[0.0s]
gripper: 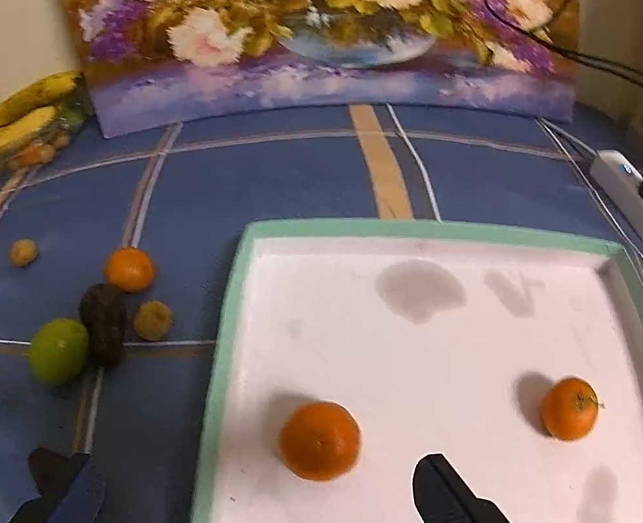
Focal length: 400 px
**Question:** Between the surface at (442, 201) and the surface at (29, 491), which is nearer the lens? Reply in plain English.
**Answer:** the surface at (29, 491)

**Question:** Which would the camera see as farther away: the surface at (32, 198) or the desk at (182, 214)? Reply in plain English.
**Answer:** The surface at (32, 198) is further away.

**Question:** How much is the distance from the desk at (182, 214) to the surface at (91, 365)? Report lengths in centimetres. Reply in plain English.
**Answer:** They're about 14.3 cm apart.

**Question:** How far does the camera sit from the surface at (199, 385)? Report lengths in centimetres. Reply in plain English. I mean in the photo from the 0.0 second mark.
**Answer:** It's about 21.7 cm away.

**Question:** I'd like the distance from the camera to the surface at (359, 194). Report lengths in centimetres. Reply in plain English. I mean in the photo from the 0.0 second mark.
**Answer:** It's roughly 31.5 cm from the lens.

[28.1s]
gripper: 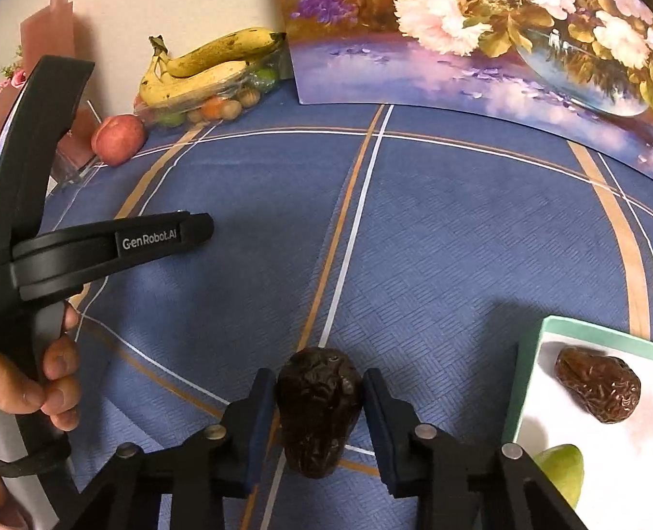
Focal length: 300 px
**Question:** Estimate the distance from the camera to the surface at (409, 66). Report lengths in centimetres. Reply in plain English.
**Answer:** Depth: 23.2 cm.

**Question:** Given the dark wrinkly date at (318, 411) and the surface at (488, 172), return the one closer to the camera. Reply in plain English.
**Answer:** Should be the dark wrinkly date at (318, 411).

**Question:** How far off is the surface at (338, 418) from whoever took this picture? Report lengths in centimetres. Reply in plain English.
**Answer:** 10.0 cm from the camera.

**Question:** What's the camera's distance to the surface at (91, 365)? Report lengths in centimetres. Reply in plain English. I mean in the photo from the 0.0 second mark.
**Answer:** Around 22.5 cm.

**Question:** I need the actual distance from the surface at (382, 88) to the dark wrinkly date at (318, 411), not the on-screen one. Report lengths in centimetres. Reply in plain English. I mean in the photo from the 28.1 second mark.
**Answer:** That's roughly 28.9 cm.

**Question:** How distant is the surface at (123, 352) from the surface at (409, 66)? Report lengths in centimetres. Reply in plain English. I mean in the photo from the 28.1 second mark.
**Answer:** 33.9 cm

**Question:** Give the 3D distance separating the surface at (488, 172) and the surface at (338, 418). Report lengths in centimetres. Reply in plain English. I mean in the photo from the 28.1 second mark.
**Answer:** My estimate is 19.3 cm.

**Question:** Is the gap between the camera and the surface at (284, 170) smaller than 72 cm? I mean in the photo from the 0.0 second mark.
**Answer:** yes

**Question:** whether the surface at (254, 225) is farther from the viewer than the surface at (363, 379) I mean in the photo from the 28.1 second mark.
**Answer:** yes

